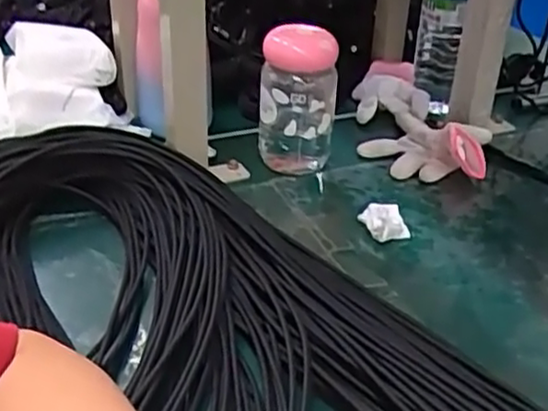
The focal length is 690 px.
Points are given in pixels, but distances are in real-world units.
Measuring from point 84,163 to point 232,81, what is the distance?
244 millimetres

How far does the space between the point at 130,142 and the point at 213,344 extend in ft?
0.740

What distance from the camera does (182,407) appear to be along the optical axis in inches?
16.61

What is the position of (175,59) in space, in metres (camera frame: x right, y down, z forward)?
(-0.083, -0.123, 0.587)

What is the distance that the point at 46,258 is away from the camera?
538mm

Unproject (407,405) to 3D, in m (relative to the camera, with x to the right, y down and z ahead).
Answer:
(0.079, 0.118, 0.406)

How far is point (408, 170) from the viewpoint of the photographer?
2.220 ft

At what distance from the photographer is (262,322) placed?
46.9 cm

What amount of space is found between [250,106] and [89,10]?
0.284m

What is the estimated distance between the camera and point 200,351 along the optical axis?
44.4 cm

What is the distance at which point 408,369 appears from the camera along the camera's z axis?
0.433 meters

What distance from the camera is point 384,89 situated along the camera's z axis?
30.84 inches

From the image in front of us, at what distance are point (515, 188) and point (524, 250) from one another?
0.117 metres

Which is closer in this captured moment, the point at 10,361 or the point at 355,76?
the point at 10,361

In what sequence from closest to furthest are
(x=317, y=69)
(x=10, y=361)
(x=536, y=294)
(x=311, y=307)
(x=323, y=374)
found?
(x=10, y=361) → (x=323, y=374) → (x=311, y=307) → (x=536, y=294) → (x=317, y=69)

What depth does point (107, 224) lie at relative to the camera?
0.578m

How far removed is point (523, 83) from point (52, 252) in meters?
0.627

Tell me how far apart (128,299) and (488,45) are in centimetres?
45.5

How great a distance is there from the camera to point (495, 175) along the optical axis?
701mm

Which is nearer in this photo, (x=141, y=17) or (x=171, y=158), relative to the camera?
(x=171, y=158)

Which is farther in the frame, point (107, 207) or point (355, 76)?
point (355, 76)

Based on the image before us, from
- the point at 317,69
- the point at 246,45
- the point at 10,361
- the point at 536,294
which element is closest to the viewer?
the point at 10,361

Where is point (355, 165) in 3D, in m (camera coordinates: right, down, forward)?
(0.082, -0.040, 0.686)
